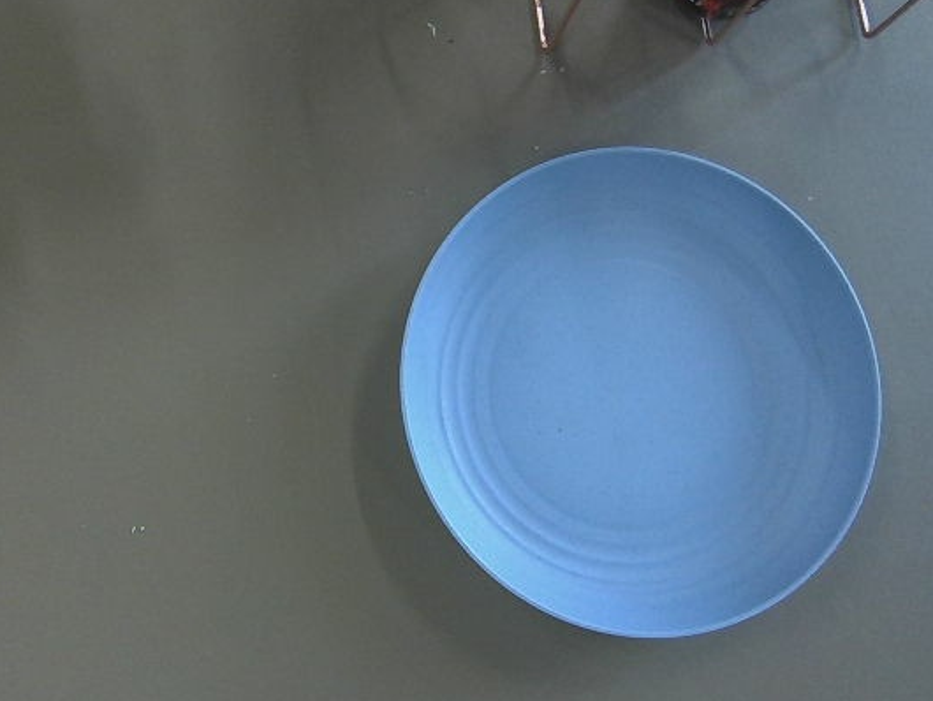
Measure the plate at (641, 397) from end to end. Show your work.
True size ≈ 22.9 cm
Opposite edges: (640, 148), (640, 636)
Size in pixels = 636 − 148 = 488 px
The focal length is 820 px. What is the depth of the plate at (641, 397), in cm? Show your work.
Depth = focal length × true size / size in pixels = 820 × 22.9 / 488 = 38.5 cm
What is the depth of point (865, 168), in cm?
42.9
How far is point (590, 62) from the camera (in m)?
0.42
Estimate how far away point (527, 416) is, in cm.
39.3
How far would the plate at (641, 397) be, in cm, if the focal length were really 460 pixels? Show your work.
Depth = focal length × true size / size in pixels = 460 × 22.9 / 488 = 21.6 cm
